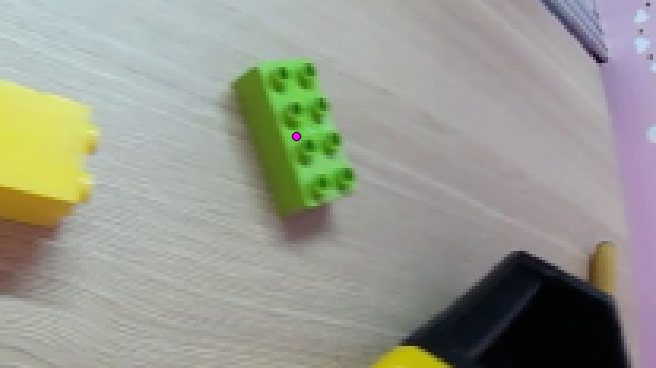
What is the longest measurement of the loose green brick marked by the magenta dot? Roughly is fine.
63 mm.
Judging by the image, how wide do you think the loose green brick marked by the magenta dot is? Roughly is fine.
37 mm.
